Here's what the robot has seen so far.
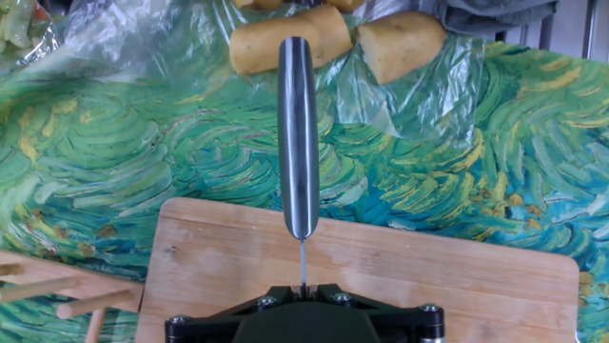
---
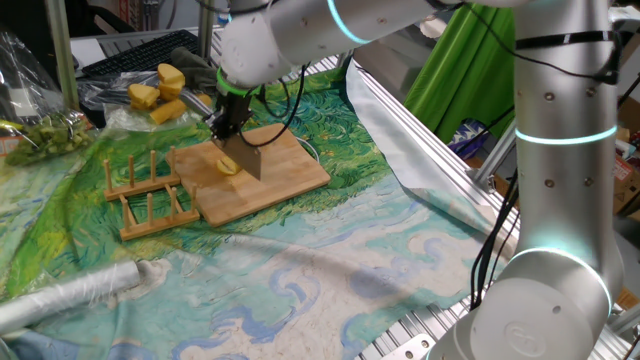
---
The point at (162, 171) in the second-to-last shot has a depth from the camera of 368 mm.
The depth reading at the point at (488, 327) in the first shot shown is 326 mm.
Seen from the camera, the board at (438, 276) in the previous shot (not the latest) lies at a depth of 333 mm.
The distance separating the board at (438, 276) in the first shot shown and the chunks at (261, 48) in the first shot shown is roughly 233 mm.
